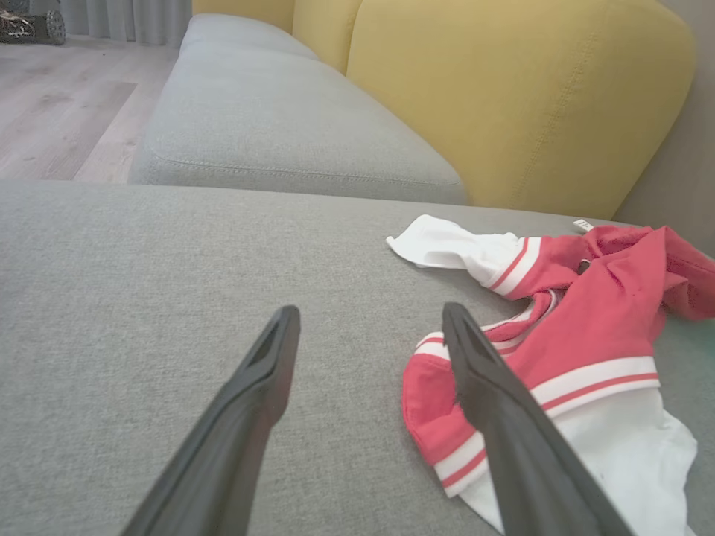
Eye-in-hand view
Which of the cushion stand yellow padded backrests at <517, 97> or pixel <234, 338> is the shorter distance from the camera?

pixel <234, 338>

Which of pixel <713, 123> or the pale wooden floor at <4, 120> is the shorter distance from the camera?

pixel <713, 123>

Which of pixel <313, 385> or pixel <380, 117> is the shorter distance from the camera?

pixel <313, 385>

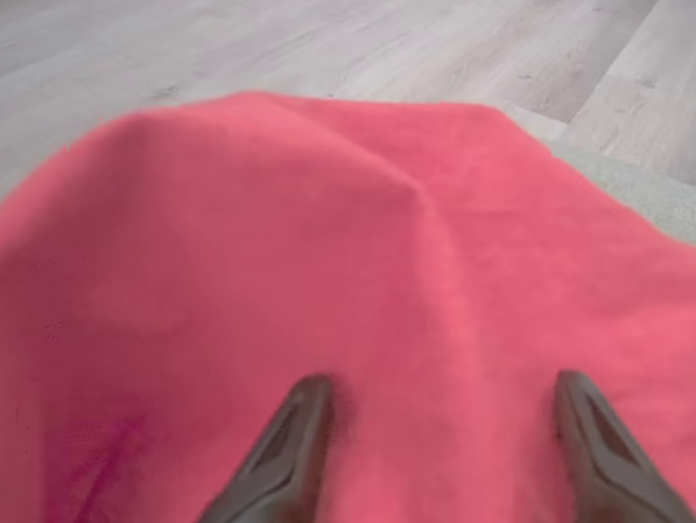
Which of pixel <358, 68> or pixel <288, 455> is the shorter distance from the camera?

pixel <288, 455>

Which of pixel <645, 515> or pixel <321, 190> is the shorter distance from the camera?

pixel <645, 515>

Which of pixel <653, 34> or pixel <57, 74> is the shorter distance from the camera?

pixel <57, 74>

